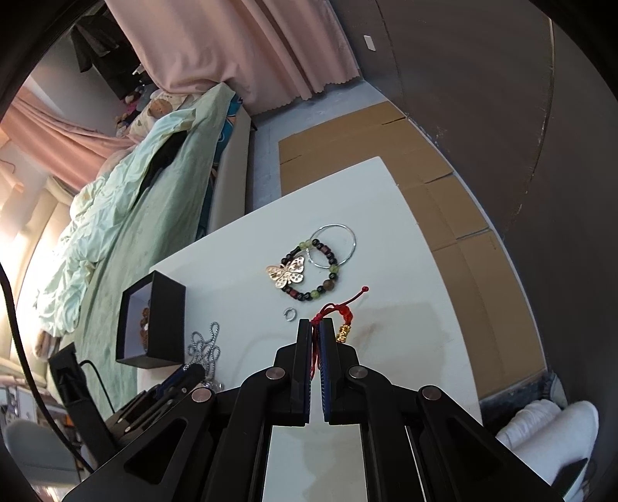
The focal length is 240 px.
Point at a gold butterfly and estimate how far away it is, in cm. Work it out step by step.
Pixel: (284, 274)
Edge pixels: (271, 278), (303, 268)
Size in the image = √((303 - 271)² + (278 - 268)²) = 34 px
Physical size ≈ 3.5 cm
Distance = focal length · physical size / size in the image = 240 · 3.5 / 34 = 24.7 cm
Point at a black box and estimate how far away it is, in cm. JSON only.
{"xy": [157, 293], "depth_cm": 25.7}
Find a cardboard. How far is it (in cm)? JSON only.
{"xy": [490, 306], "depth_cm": 49.2}
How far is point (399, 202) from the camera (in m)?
0.225
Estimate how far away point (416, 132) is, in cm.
84.9
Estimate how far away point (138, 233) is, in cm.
50.3
